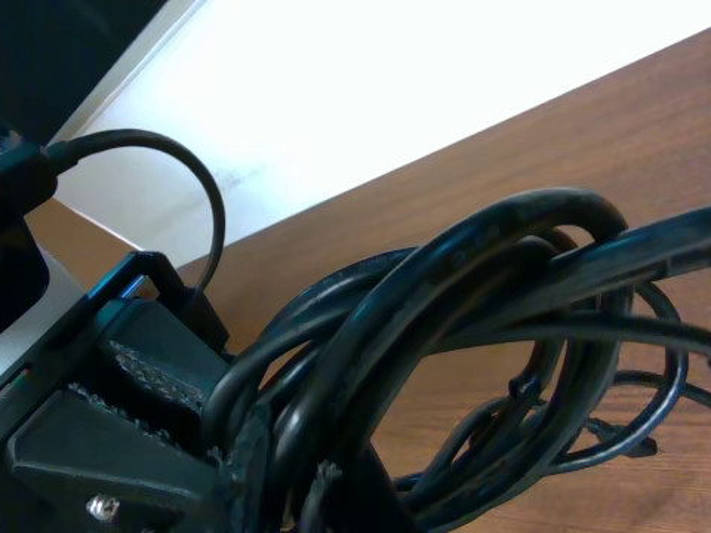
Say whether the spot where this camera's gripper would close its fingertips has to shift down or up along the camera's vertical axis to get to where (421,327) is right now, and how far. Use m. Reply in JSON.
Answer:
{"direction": "up", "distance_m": 0.023}

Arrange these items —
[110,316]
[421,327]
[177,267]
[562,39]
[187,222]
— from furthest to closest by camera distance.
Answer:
[177,267], [187,222], [562,39], [110,316], [421,327]

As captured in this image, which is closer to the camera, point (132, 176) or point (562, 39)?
point (562, 39)

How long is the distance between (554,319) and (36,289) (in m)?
0.123

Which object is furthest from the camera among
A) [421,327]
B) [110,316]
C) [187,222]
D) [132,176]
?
[187,222]

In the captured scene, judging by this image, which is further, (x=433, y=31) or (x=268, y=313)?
(x=268, y=313)

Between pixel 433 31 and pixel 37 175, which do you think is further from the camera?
pixel 433 31

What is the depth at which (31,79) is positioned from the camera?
0.864 meters

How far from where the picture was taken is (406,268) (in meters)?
0.089

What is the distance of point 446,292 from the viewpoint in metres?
0.092

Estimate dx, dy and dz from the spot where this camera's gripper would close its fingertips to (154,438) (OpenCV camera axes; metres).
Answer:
(-0.036, 0.006, 0.013)

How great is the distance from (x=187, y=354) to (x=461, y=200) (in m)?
0.554

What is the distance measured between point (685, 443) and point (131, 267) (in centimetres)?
38.6

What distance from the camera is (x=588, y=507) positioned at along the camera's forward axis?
372 millimetres

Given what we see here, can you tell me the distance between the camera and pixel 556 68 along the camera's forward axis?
599mm

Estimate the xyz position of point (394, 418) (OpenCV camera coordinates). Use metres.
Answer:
(0.041, 0.162, 0.521)

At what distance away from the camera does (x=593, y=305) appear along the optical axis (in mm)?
103

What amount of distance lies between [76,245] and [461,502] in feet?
3.533

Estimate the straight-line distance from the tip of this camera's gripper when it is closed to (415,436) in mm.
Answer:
427

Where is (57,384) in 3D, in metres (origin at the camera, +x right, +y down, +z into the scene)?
(-0.075, 0.030, 0.114)

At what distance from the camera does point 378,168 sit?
30.71 inches

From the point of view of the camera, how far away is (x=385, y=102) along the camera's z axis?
673 millimetres

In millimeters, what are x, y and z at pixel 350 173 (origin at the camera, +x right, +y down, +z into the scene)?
(-10, -153, 800)

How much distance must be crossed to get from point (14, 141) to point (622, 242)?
120.4 cm

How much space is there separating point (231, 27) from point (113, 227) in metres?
0.629

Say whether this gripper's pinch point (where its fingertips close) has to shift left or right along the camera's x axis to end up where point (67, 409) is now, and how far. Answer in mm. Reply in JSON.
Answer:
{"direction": "left", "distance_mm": 60}

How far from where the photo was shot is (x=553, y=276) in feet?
0.314
